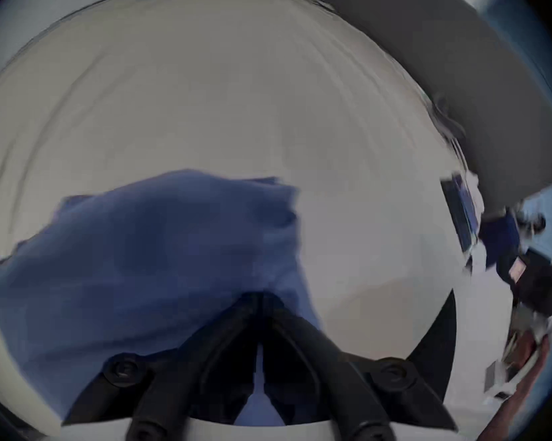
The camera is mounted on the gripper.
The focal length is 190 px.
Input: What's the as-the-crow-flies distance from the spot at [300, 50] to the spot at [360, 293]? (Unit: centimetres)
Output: 35
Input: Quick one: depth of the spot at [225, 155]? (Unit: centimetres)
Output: 14
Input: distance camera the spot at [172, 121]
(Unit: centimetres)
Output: 13
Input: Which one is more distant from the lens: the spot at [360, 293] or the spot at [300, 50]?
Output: spot at [300, 50]
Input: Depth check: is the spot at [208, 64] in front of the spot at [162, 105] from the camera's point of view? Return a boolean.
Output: false
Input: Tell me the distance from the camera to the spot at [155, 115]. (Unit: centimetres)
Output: 13
